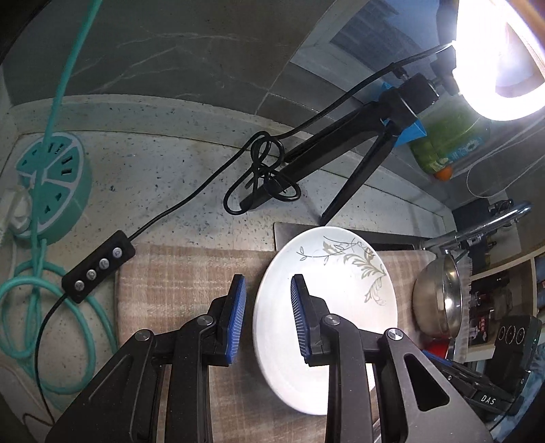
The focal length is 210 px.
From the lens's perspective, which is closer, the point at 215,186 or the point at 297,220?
the point at 215,186

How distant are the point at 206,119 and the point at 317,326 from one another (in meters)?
0.222

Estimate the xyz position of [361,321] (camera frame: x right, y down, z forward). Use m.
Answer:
(0.107, 0.110, 0.205)

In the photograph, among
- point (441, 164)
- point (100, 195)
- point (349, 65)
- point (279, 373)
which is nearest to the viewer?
point (279, 373)

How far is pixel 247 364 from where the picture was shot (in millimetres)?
141

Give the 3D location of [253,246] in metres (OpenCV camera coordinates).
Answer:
(-0.016, 0.021, 0.217)

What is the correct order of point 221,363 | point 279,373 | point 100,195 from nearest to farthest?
point 221,363 → point 279,373 → point 100,195

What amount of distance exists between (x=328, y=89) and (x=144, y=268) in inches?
13.07

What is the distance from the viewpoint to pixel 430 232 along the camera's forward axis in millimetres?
476

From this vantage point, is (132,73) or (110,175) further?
(110,175)

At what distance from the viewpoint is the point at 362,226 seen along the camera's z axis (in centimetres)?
31.6

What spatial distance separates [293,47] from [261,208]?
176 millimetres

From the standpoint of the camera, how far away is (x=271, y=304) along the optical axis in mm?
147

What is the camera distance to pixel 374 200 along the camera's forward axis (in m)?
0.362

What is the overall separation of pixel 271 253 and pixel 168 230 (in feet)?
0.332

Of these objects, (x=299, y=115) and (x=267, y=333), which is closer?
(x=267, y=333)

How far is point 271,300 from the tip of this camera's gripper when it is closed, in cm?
2.6

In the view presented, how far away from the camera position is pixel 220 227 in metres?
0.207

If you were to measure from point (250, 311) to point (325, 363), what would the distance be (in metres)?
0.102

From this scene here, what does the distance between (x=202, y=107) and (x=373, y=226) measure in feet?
1.043

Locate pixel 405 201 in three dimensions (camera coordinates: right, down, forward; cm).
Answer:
(34.3, -6.2, 44.1)

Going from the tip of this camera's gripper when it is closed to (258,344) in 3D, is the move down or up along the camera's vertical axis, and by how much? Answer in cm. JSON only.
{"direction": "down", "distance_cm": 4.4}

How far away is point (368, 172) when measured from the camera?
0.173 m

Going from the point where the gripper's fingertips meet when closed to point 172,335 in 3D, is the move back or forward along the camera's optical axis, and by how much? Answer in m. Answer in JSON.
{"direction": "back", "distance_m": 0.060}

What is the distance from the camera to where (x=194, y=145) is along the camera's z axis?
0.224 metres

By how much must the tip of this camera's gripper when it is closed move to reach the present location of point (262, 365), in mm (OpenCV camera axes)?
(-4, 59, -13)

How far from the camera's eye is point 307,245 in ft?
0.626
